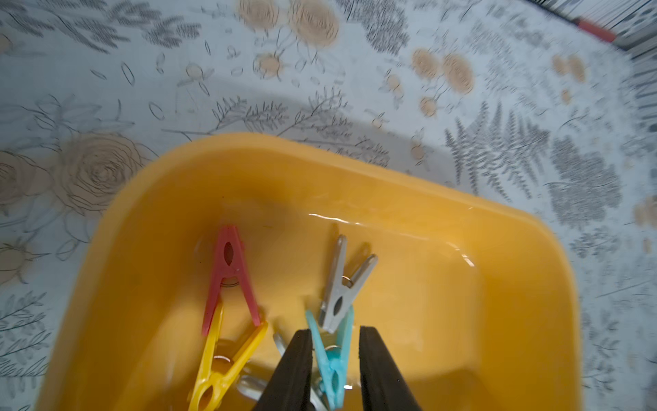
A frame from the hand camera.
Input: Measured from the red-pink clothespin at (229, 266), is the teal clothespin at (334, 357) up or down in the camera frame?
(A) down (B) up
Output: (A)
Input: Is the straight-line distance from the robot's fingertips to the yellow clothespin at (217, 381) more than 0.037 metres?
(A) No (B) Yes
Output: (B)
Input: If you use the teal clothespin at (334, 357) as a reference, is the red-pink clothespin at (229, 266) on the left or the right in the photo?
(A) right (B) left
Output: (B)
